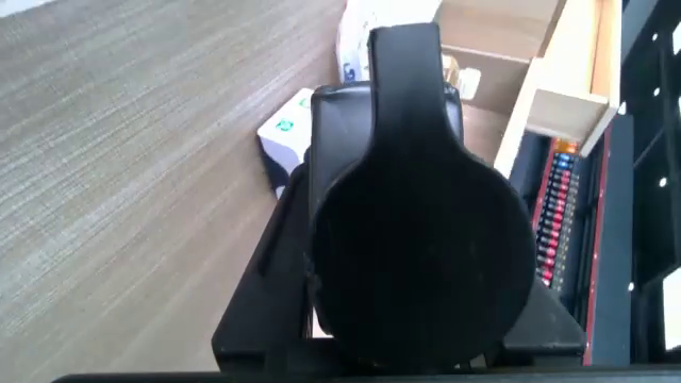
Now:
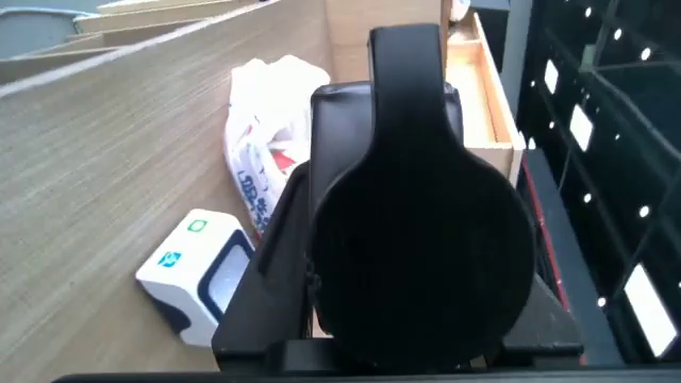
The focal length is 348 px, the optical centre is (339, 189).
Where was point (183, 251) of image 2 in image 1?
[295, 122]
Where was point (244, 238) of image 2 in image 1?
hidden
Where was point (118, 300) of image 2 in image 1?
[241, 149]
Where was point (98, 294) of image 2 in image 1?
[231, 139]
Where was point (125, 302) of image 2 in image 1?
[245, 152]
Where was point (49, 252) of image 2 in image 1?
[210, 95]
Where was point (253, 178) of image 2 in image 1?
[355, 73]
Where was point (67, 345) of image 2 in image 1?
[209, 171]
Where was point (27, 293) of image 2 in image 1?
[194, 122]
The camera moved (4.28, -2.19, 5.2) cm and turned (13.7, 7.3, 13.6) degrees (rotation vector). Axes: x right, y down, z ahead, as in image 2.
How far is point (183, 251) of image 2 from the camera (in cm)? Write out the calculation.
Match in image 1: (295, 122)
Lens distortion: small
Without the rotation = (295, 122) rotated by (-13.7, -7.3, -13.6) degrees = (245, 222)
Disparity in x = 245 − 183 = 62 px
Pixels from centre = 245 − 339 = -94 px
Depth = (focal length × move right − pixels from centre × move ahead) ÷ disparity = (348 × 4.28 − (-94) × 5.2) ÷ 62 = (1489.44 − (-488.8)) ÷ 62 = 1978.24 ÷ 62 = 31.9 cm
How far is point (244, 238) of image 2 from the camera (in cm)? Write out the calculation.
Match in image 1: hidden, so can't triangulate
Depth ≈ 35.5 cm
